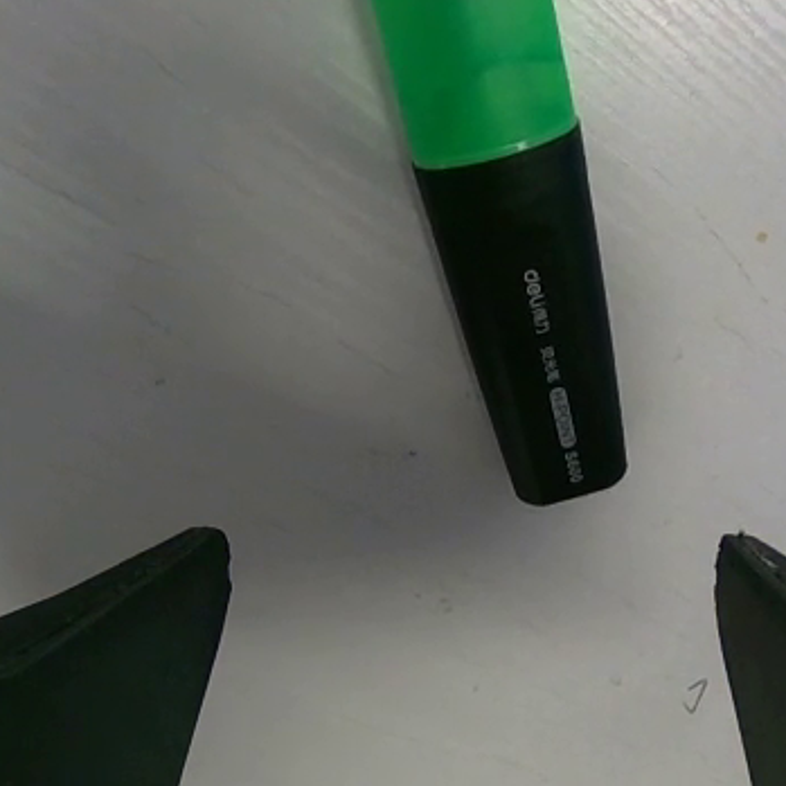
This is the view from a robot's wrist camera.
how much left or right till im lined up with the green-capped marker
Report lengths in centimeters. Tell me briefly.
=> Just about 0.5 cm right.
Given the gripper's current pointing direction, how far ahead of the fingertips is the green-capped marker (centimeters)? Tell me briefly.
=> Something like 3.7 cm.
